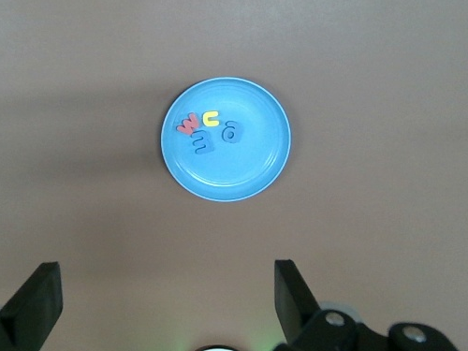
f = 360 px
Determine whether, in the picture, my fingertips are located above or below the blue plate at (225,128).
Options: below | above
below
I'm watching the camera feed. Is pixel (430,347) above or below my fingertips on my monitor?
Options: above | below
below
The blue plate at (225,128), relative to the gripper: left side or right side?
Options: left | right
right
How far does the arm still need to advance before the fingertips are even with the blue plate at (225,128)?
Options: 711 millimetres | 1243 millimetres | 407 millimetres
407 millimetres
